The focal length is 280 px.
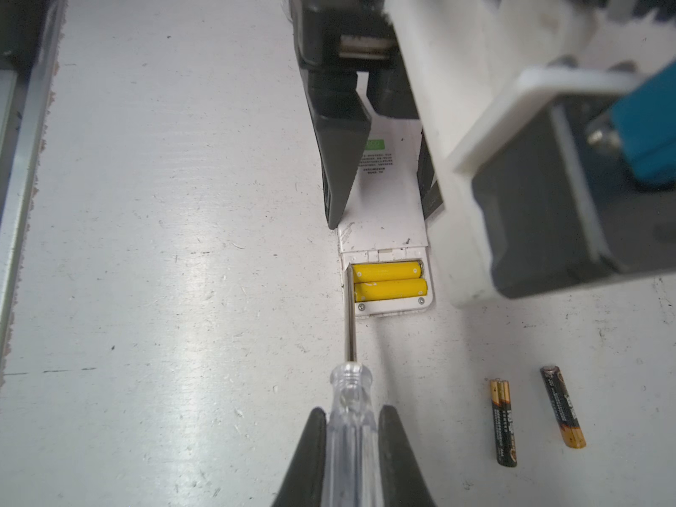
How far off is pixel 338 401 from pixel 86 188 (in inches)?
7.75

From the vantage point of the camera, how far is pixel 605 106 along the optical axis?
0.050 m

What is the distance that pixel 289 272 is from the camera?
17.6cm

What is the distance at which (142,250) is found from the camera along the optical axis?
17.2 centimetres

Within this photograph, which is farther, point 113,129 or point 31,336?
point 113,129

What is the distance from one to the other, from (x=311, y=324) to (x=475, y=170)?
0.127 metres

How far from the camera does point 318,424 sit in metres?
0.078

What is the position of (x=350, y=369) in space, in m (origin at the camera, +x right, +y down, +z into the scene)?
(0.005, 0.038, 0.096)

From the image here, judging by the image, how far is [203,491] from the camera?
0.141m

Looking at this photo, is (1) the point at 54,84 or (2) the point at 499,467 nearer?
(2) the point at 499,467

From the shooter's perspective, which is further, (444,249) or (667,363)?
(667,363)

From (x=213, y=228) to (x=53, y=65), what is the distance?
0.512 ft

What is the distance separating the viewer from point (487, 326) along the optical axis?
0.180 m

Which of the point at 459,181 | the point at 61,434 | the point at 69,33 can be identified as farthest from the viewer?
the point at 69,33

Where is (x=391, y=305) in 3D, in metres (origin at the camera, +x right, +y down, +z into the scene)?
(0.032, 0.029, 0.165)

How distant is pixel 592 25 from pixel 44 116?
0.903 feet

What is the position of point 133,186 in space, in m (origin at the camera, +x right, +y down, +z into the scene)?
(-0.129, -0.039, 0.182)

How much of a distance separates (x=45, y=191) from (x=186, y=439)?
0.533ft

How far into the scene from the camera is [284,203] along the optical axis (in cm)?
18.9

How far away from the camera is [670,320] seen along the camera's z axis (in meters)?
0.196

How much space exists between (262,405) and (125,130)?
0.615 ft

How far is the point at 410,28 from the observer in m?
0.080

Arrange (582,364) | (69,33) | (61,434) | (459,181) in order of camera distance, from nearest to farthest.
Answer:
1. (459,181)
2. (61,434)
3. (582,364)
4. (69,33)
